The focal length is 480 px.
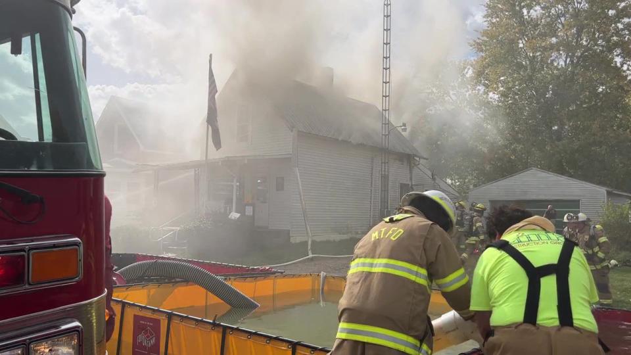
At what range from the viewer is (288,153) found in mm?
17234

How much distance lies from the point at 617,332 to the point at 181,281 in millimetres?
5181

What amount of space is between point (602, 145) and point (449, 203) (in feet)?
92.7

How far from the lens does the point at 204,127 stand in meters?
21.3

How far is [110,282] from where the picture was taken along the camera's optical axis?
11.2ft

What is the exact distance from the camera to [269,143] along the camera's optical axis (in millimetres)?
18547

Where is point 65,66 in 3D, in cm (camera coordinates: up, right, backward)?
(44, -99, -189)

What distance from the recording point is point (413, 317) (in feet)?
7.80

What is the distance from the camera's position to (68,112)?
1.83 meters

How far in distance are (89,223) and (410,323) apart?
1548 millimetres

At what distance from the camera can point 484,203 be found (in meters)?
22.4

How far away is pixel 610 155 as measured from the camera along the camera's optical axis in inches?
1043

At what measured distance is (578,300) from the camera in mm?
2266

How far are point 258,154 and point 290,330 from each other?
12419 mm

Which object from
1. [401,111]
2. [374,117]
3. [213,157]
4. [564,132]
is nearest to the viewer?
[213,157]

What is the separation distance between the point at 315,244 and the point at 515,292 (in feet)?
50.2

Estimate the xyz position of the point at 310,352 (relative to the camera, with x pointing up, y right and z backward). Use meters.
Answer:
(-1.24, -0.04, -3.40)

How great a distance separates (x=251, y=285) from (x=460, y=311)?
495 cm

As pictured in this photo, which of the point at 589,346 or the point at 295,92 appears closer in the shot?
the point at 589,346

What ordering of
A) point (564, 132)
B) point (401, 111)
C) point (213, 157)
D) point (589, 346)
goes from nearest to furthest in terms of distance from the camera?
point (589, 346)
point (213, 157)
point (564, 132)
point (401, 111)

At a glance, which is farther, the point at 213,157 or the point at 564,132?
the point at 564,132

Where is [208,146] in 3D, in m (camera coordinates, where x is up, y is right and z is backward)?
(1.36, -4.65, -20.84)

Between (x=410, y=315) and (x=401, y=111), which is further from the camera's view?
(x=401, y=111)
